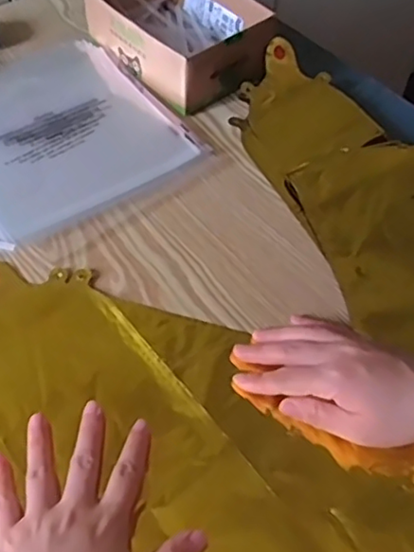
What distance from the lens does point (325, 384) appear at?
43.2 cm

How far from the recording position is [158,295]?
1.682 feet

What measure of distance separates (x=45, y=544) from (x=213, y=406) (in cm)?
14.5

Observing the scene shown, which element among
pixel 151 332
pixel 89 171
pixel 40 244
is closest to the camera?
pixel 151 332

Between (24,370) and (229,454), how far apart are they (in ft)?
0.528

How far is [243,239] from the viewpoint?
21.74 inches

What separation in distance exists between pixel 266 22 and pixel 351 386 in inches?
15.78

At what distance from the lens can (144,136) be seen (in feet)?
2.031

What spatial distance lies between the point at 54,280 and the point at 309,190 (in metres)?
0.241

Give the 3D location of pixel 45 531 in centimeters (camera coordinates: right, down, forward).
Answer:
(-9.5, 14.9, 37.7)

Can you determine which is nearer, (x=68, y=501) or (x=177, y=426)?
(x=68, y=501)

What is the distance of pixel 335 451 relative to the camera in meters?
0.452

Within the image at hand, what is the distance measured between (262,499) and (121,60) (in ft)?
1.565

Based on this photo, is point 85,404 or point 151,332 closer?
point 85,404

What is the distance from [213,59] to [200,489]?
1.339 ft

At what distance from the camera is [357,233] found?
54.9 cm

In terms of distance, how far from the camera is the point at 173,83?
630 millimetres

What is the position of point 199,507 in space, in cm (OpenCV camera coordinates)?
(-0.5, 14.8, 41.7)

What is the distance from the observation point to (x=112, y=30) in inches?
25.86

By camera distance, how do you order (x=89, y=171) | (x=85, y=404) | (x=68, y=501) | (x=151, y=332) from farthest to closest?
(x=89, y=171) > (x=151, y=332) > (x=85, y=404) > (x=68, y=501)

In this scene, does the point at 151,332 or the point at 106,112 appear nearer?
the point at 151,332

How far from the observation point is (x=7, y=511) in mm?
396

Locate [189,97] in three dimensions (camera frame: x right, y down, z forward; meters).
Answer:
(-0.018, -0.180, 0.624)
